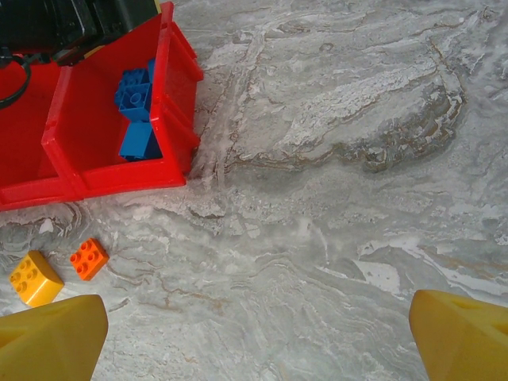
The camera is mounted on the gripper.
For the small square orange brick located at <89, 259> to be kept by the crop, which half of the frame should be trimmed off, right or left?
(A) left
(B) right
B
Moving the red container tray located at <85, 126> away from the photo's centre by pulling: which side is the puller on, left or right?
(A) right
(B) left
B
